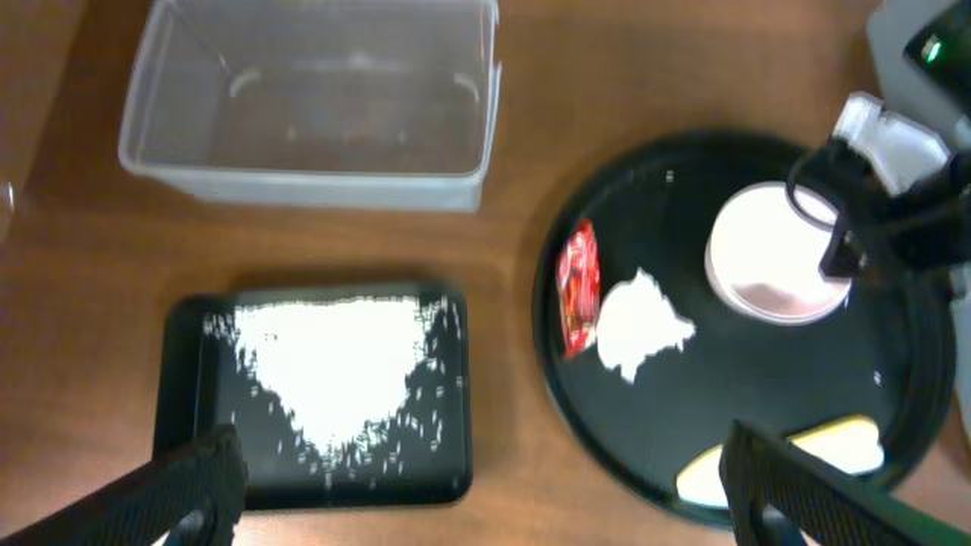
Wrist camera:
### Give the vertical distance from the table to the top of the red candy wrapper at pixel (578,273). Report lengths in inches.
1.6 inches.

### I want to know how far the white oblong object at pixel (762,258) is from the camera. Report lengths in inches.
18.0 inches.

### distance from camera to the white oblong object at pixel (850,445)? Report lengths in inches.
16.4 inches.

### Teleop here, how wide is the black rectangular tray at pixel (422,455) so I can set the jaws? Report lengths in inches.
10.5 inches.

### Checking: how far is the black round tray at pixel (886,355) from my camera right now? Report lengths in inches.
17.2 inches.

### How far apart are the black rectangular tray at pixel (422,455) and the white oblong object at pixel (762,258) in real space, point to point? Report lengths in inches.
14.1 inches.

